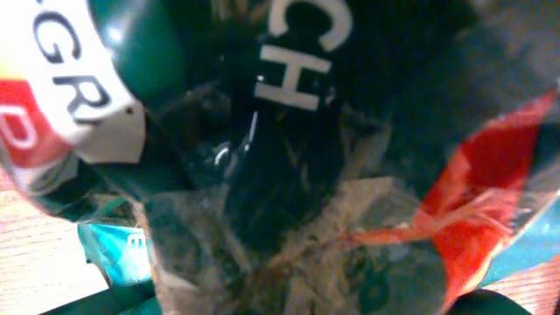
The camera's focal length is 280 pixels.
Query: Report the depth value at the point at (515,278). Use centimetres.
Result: 16.3 cm
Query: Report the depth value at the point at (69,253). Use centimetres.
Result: 15.6 cm
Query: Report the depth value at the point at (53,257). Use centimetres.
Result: 15.8 cm
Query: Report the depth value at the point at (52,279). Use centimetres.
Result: 16.4 cm
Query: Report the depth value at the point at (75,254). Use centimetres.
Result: 15.6 cm
